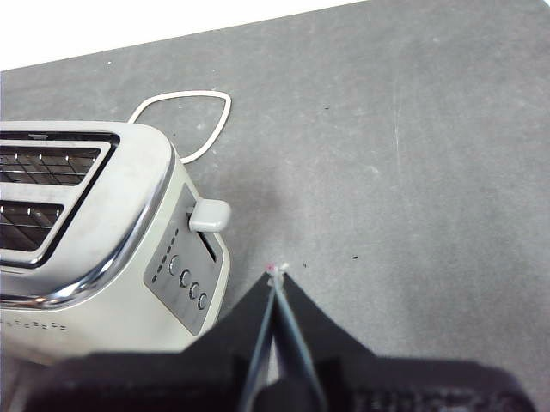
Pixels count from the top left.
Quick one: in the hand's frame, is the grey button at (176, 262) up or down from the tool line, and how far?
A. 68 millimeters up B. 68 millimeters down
B. 68 millimeters down

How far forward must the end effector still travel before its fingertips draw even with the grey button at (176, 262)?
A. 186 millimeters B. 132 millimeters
B. 132 millimeters

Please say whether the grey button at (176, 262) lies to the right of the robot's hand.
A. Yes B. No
B. No

